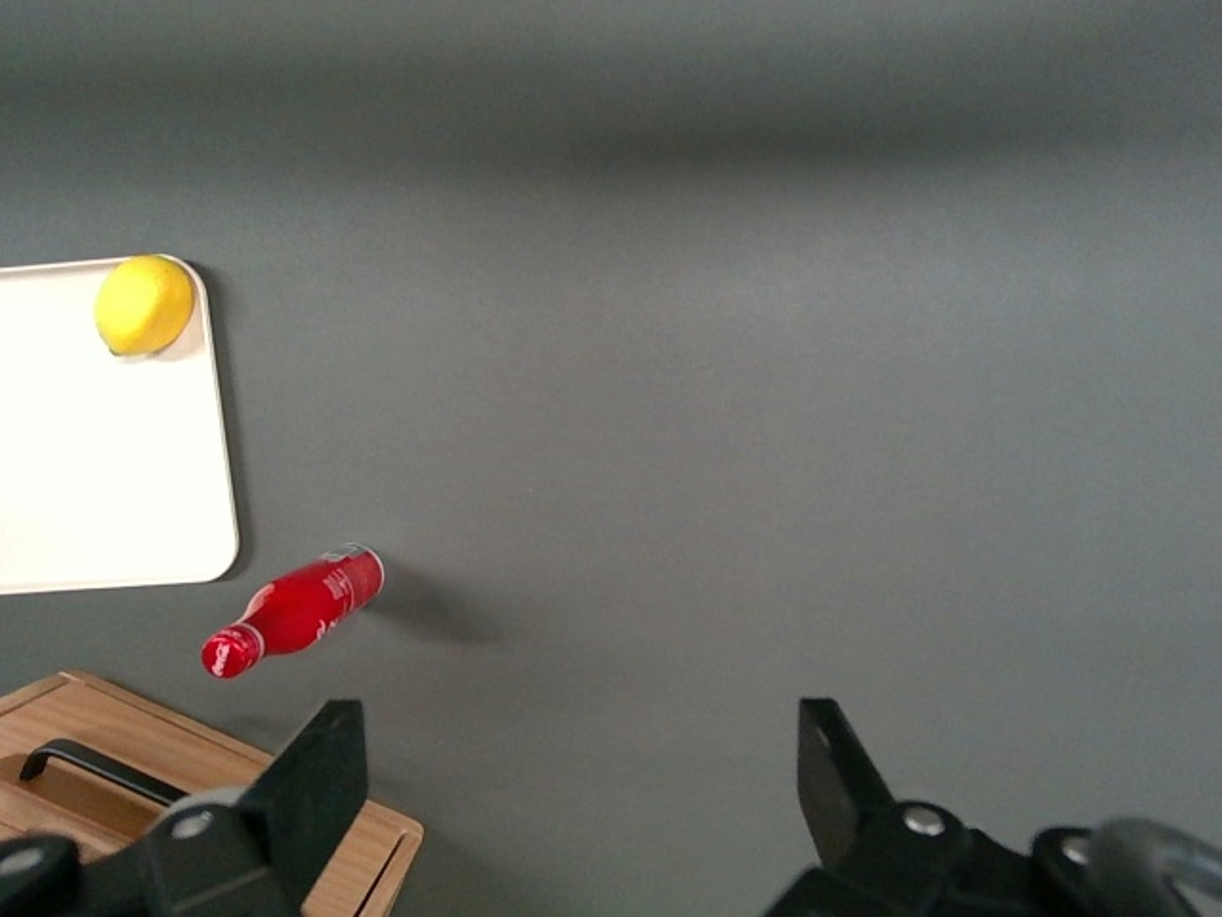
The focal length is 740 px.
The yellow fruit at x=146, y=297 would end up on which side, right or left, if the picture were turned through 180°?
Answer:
Right
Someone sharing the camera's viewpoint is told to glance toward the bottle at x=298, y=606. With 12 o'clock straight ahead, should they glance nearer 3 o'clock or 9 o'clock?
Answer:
9 o'clock
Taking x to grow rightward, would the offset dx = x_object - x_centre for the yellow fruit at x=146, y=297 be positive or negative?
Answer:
Negative
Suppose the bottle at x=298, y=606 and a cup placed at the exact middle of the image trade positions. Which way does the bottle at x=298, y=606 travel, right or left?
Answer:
Right
